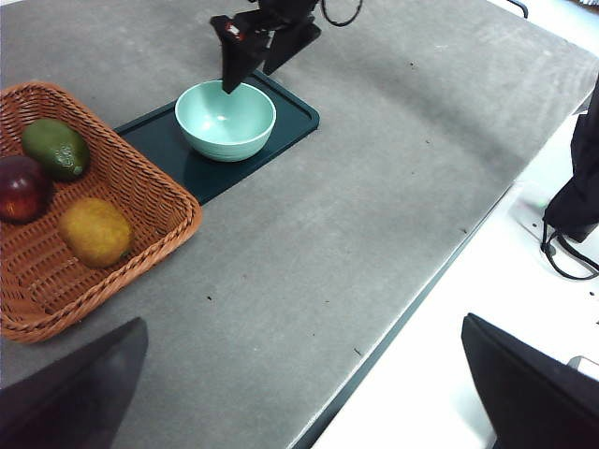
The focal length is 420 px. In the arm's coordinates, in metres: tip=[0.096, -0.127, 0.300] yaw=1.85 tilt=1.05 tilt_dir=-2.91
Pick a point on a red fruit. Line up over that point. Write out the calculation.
Red fruit: at (20, 188)
Where the gripper would land: below the picture
Gap right in the picture ≈ -0.260 m
Gap up in the picture ≈ 0.234 m
Picture right, in the arm's axes = (cos(yaw), sin(yaw)) = (cos(1.85), sin(1.85)) = (-0.276, 0.961)
Picture up, in the arm's axes = (-sin(yaw), cos(yaw)) = (-0.961, -0.276)
Move = gap right × picture right + gap up × picture up = -0.260 × (-0.276, 0.961) + 0.234 × (-0.961, -0.276) = (-0.153, -0.314) m
Target = tip + move = (0.096, -0.127) + (-0.153, -0.314) = (-0.057, -0.441) m
Distance to move = √((-0.153)² + (-0.314)²) = 0.349 m
Lined up already (within 0.02 m)? 0.349 ≥ 0.02, so no
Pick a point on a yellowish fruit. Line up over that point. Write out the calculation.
Yellowish fruit: at (94, 231)
Where the gripper would land: below the picture
Gap right in the picture ≈ -0.181 m
Gap up in the picture ≈ 0.193 m
Picture right, in the arm's axes = (cos(yaw), sin(yaw)) = (cos(1.85), sin(1.85)) = (-0.276, 0.961)
Picture up, in the arm's axes = (-sin(yaw), cos(yaw)) = (-0.961, -0.276)
Move = gap right × picture right + gap up × picture up = -0.181 × (-0.276, 0.961) + 0.193 × (-0.961, -0.276) = (-0.136, -0.227) m
Target = tip + move = (0.096, -0.127) + (-0.136, -0.227) = (-0.040, -0.354) m
Distance to move = √((-0.136)² + (-0.227)²) = 0.265 m
Lined up already (within 0.02 m)? 0.265 ≥ 0.02, so no
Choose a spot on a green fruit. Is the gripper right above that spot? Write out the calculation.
Green fruit: at (57, 147)
Where the gripper would land: below the picture
Gap right in the picture ≈ -0.244 m
Gap up in the picture ≈ 0.292 m
Picture right, in the arm's axes = (cos(yaw), sin(yaw)) = (cos(1.85), sin(1.85)) = (-0.276, 0.961)
Picture up, in the arm's axes = (-sin(yaw), cos(yaw)) = (-0.961, -0.276)
Move = gap right × picture right + gap up × picture up = -0.244 × (-0.276, 0.961) + 0.292 × (-0.961, -0.276) = (-0.213, -0.315) m
Target = tip + move = (0.096, -0.127) + (-0.213, -0.315) = (-0.117, -0.442) m
Distance to move = √((-0.213)² + (-0.315)²) = 0.380 m
Lined up (within 0.02 m)? 0.380 ≥ 0.02, so no
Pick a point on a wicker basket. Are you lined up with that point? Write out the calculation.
Wicker basket: at (131, 172)
Where the gripper would land: below the picture
Gap right in the picture ≈ -0.169 m
Gap up in the picture ≈ 0.276 m
Picture right, in the arm's axes = (cos(yaw), sin(yaw)) = (cos(1.85), sin(1.85)) = (-0.276, 0.961)
Picture up, in the arm's axes = (-sin(yaw), cos(yaw)) = (-0.961, -0.276)
Move = gap right × picture right + gap up × picture up = -0.169 × (-0.276, 0.961) + 0.276 × (-0.961, -0.276) = (-0.219, -0.239) m
Target = tip + move = (0.096, -0.127) + (-0.219, -0.239) = (-0.123, -0.366) m
Distance to move = √((-0.219)² + (-0.239)²) = 0.324 m
Lined up (within 0.02 m)? 0.324 ≥ 0.02, so no
